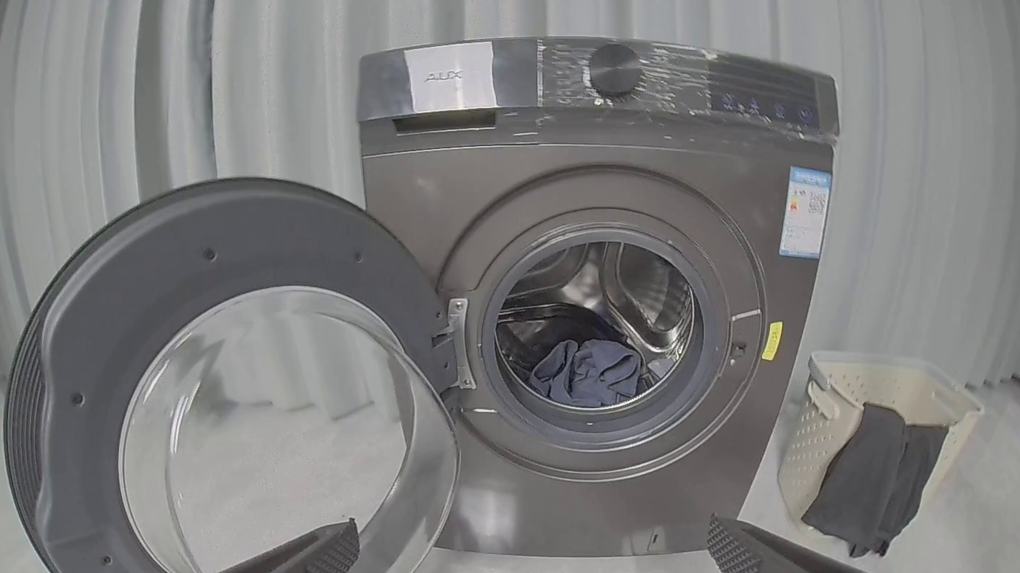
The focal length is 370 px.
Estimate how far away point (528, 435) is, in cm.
54.8
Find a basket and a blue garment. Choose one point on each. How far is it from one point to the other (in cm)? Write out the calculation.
Basket: pixel (830, 432), depth ≈ 58.2 cm
Blue garment: pixel (580, 374), depth ≈ 68.9 cm
Difference across the image ≈ 49.8 cm
Depth difference = 68.9 - 58.2 = 10.7 cm
Straight-line distance = √(difference across the image² + depth difference²) = √(49.8² + 10.7²) = 50.9 cm
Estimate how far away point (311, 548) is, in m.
0.076
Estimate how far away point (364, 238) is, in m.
0.315
